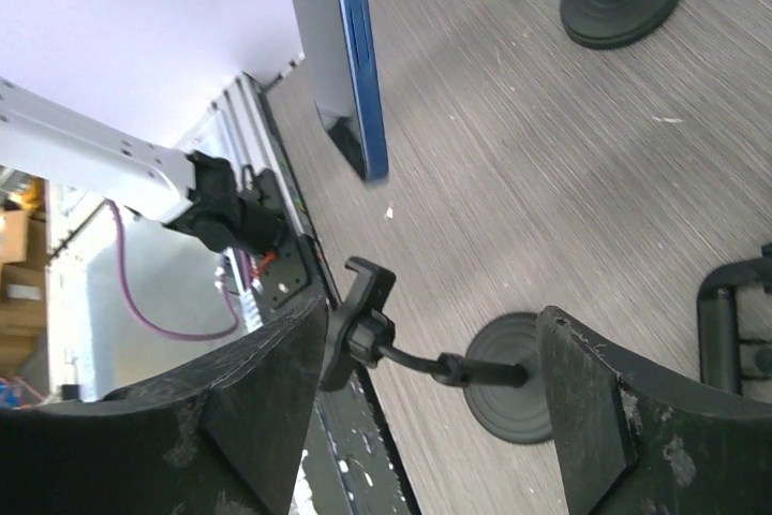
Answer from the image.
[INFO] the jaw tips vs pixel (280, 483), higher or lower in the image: Higher.
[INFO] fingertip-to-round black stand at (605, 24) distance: 41.1 centimeters.
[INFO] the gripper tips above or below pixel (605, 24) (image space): Below.
